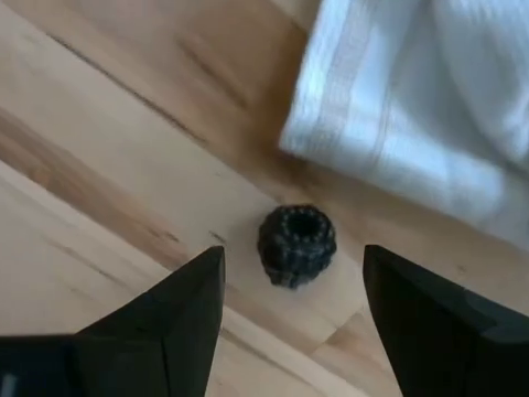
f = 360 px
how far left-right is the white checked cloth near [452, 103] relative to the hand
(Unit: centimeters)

3.7 centimeters right

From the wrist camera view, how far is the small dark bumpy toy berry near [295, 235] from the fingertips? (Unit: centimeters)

1.3 centimeters

